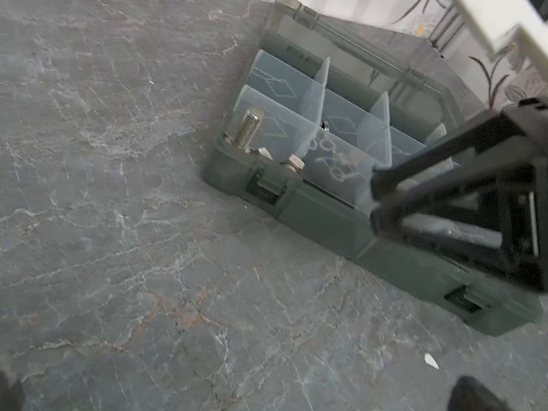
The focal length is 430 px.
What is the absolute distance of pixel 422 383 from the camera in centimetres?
34.4

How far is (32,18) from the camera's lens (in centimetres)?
35.1

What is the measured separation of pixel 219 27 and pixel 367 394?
0.385m

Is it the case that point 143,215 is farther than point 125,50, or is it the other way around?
point 125,50

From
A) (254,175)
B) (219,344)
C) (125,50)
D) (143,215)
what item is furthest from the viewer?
(125,50)

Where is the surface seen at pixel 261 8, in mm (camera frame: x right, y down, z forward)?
(-18, -260, 574)

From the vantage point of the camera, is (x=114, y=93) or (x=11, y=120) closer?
(x=11, y=120)

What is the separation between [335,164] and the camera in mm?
385

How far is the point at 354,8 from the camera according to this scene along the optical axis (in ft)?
2.392

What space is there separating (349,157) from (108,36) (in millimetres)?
251

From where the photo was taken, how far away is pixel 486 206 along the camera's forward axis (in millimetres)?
222

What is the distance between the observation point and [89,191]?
28.9cm

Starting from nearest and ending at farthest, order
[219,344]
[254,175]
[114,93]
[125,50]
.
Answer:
[219,344] → [254,175] → [114,93] → [125,50]

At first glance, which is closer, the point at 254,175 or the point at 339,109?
the point at 254,175

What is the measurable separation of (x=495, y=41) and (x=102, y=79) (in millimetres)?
295

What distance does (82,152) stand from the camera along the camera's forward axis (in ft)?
0.992

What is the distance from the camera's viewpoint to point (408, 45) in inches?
29.42

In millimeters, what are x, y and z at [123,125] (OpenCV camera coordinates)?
(-124, -62, 335)

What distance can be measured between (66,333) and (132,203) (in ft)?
0.311

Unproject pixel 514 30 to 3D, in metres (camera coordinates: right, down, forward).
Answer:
(0.100, -0.070, 0.185)

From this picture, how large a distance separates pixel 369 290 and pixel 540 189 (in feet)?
0.636

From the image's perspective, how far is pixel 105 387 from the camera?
23.3 cm

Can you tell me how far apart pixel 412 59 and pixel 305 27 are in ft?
0.780
